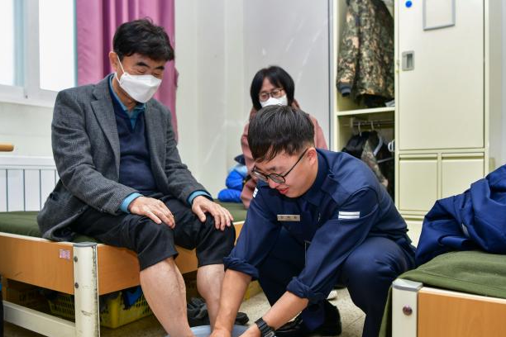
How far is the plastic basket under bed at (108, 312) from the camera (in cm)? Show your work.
Opposite edges: (49, 311), (150, 309)
Actual span ~ 36.4 cm
Span in the image = sqrt((150 - 49)**2 + (311 - 309)**2) = 101 px
Focal length ~ 450 px
Depth = focal length * actual span / span in the image = 450 * 36.4 / 101 = 162.2 cm
